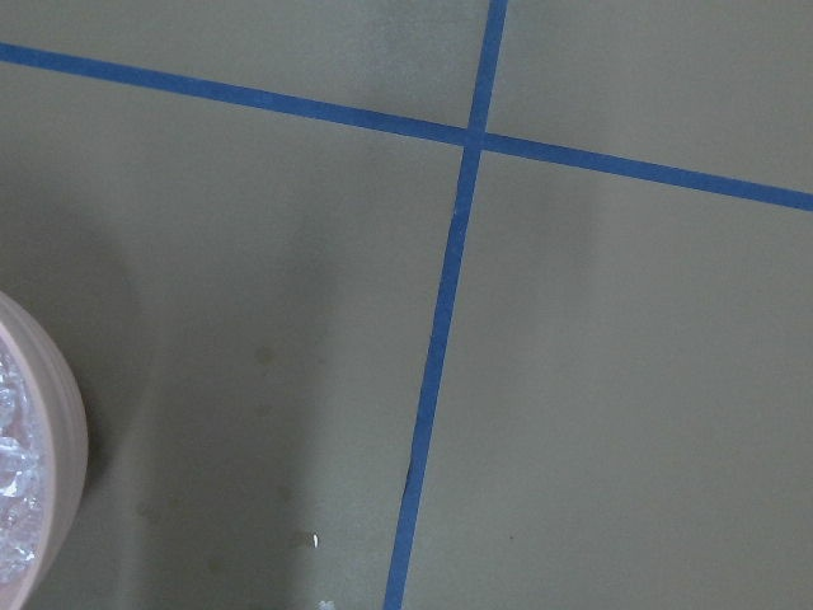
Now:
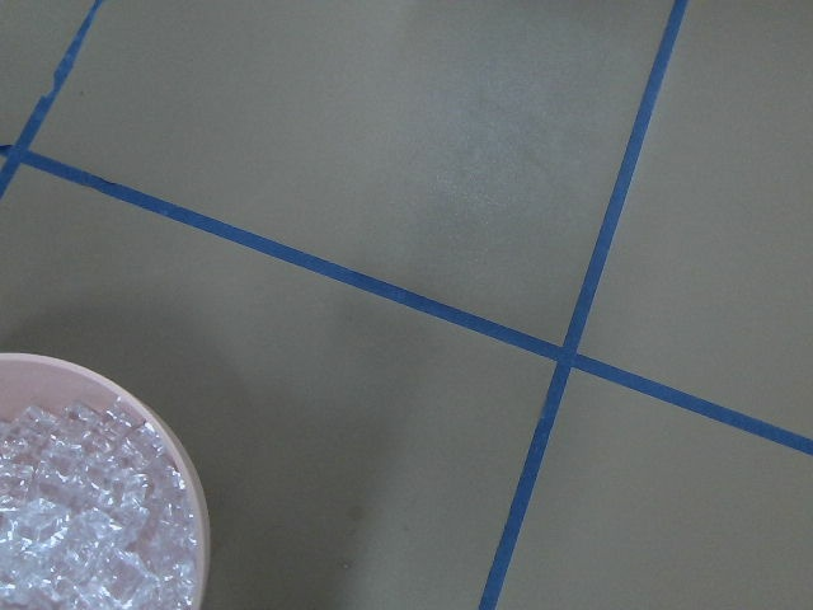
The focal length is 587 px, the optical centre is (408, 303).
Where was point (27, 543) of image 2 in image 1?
out of view
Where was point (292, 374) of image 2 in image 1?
[158, 215]
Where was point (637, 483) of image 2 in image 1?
[570, 267]
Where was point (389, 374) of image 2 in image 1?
[271, 195]
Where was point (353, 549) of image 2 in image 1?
[268, 392]
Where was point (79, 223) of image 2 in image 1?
out of view
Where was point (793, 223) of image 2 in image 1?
out of view
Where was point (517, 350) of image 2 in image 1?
[416, 141]
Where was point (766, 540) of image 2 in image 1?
[719, 303]
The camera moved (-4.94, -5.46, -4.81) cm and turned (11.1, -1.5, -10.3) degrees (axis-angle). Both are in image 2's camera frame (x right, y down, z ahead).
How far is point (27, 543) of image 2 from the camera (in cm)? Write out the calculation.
In image 1: out of view, so can't triangulate
Estimated depth ≈ 31.7 cm
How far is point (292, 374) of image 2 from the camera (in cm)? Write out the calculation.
In image 1: (158, 215)
Lens distortion: small
With the camera's turn undone = (158, 215) rotated by (-11.1, 1.5, 10.3) degrees = (189, 288)
Disparity in x = 189 − 292 = -103 px
Pixels from centre = 189 − 408 = -219 px
Depth = (focal length × move right − pixels from centre × move ahead) ÷ disparity = (587 × (-4.94) − (-219) × (-4.81)) ÷ (-103) = (-2899.78 − 1053.39) ÷ (-103) = -3953.17 ÷ (-103) = 38.4 cm
